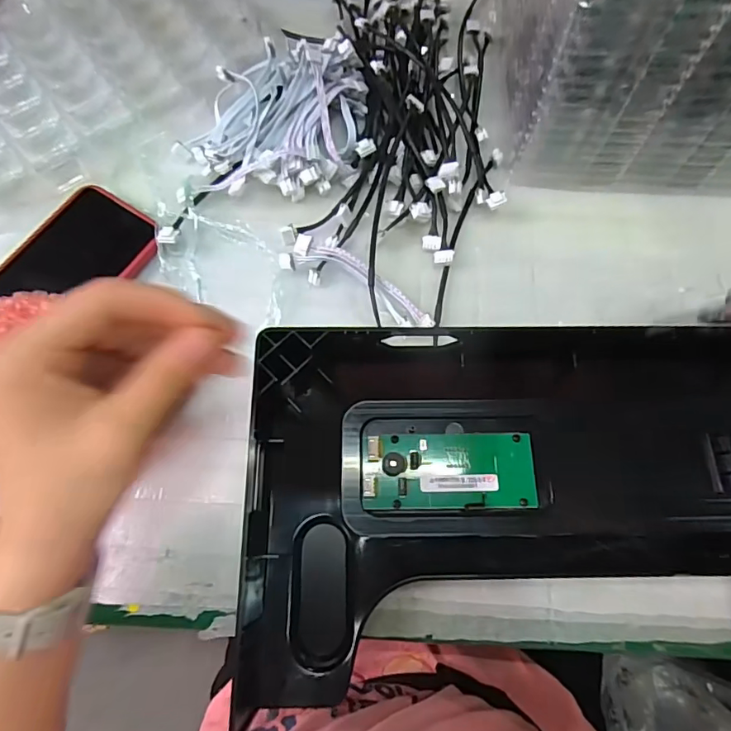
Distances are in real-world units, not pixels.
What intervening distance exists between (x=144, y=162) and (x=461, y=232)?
0.26m

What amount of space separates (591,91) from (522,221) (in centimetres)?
9.6

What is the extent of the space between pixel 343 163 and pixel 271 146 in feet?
0.18

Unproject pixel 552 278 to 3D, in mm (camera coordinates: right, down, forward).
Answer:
(140, -65, 371)

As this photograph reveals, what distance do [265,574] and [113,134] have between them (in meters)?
0.35

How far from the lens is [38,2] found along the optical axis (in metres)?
0.43

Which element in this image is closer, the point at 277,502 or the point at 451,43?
the point at 277,502

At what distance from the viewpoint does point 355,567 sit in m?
0.30

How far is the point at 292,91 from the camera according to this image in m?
0.39

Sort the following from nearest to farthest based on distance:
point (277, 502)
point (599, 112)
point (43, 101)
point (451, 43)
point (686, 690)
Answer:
point (277, 502) → point (599, 112) → point (43, 101) → point (451, 43) → point (686, 690)

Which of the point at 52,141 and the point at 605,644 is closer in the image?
the point at 605,644

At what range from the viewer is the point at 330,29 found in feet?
1.46

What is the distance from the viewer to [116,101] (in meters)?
0.40

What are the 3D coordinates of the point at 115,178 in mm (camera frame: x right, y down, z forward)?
(-198, -149, 394)

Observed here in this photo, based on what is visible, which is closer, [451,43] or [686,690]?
[451,43]

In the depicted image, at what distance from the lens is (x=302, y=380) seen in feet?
1.08

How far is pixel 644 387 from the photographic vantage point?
0.34 metres

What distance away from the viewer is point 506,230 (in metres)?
0.39

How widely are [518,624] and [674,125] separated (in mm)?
365

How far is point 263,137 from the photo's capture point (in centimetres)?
38.2

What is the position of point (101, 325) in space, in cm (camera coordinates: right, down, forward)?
(-10.3, -1.6, 19.6)

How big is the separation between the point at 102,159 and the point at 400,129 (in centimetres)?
23.3

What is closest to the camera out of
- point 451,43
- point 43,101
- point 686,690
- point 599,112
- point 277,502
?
point 277,502
